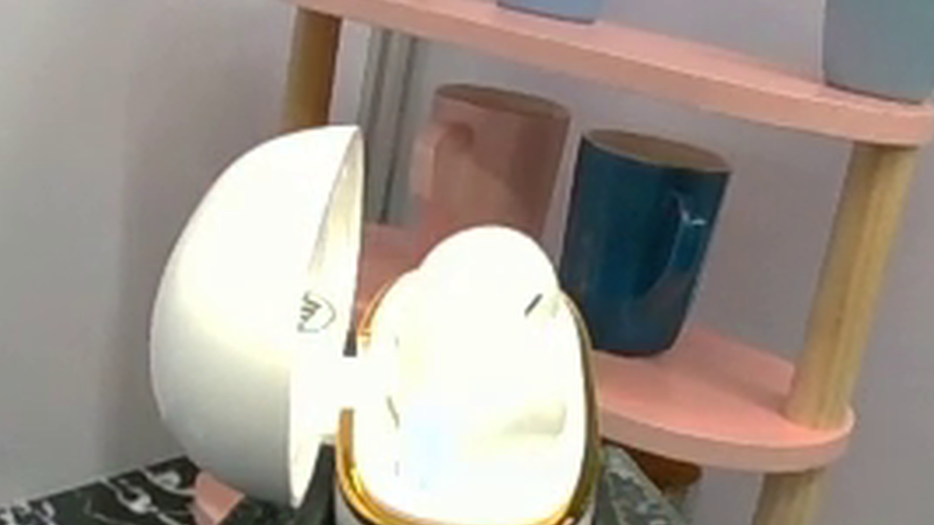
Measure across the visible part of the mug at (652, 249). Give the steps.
True size ≈ 7.6 cm
Opposite edges: (567, 228), (702, 262)
Size in pixels = √((702 - 567)² + (262 - 228)²) = 139 px
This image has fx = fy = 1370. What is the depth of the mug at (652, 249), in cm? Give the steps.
Distance from the camera = focal length · true size / size in pixels = 1370 · 7.6 / 139 = 74.9 cm
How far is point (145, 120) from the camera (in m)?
0.859
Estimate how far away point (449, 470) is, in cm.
11.2
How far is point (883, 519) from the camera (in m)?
0.850
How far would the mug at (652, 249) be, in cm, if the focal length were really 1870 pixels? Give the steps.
Distance from the camera = focal length · true size / size in pixels = 1870 · 7.6 / 139 = 102.2 cm
